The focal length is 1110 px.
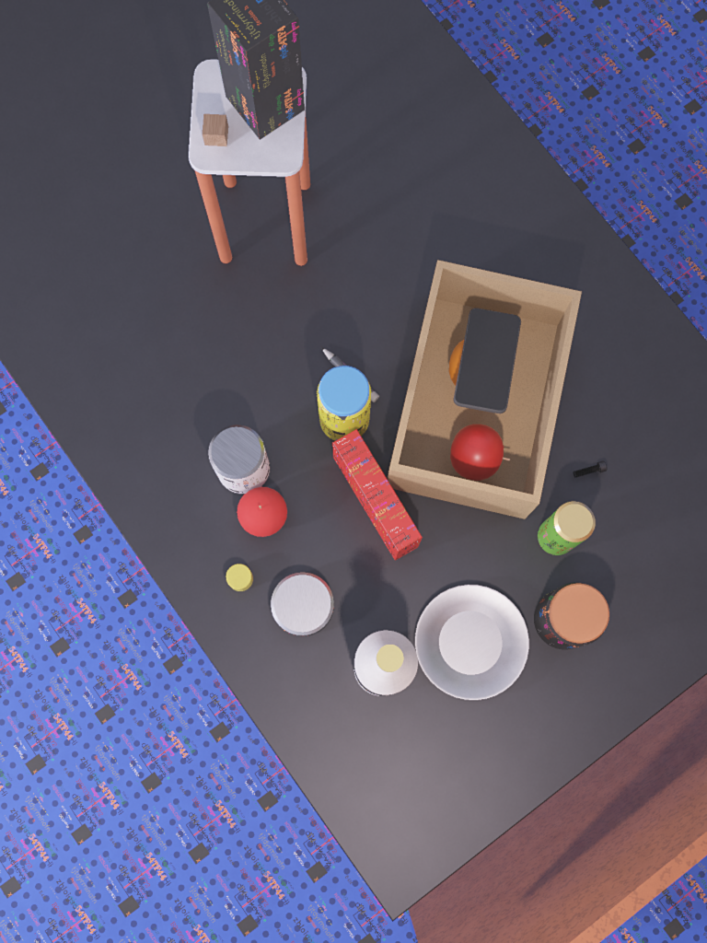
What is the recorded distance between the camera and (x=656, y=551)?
5.092 ft

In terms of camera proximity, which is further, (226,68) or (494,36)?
(494,36)

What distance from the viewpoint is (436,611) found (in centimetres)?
151.9

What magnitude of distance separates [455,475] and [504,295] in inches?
10.31

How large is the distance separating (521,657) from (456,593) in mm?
123

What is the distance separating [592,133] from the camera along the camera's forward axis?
237.6 cm

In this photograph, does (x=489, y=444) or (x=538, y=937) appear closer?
(x=538, y=937)

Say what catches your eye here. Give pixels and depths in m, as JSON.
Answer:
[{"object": "plate", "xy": [471, 642], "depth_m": 1.520}]

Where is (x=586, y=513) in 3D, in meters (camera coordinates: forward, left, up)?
(1.427, -0.300, -0.054)

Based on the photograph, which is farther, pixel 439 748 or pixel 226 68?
pixel 439 748

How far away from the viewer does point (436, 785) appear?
1.485m

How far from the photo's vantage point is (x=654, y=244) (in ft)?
7.624

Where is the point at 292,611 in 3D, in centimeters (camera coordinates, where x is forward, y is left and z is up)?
(149.7, 8.3, -18.8)

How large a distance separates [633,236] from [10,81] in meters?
1.283

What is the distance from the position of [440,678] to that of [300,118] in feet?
2.455

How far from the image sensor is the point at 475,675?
1510 mm

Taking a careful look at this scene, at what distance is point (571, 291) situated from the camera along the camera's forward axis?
4.935 ft

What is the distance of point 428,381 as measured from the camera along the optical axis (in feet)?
5.244
